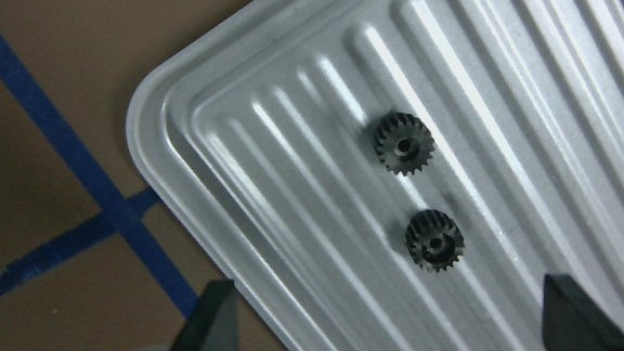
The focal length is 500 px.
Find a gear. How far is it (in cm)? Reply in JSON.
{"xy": [434, 238], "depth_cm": 19.6}
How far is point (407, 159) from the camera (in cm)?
18.0
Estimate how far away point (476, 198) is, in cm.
20.0
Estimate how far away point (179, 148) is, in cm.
18.3
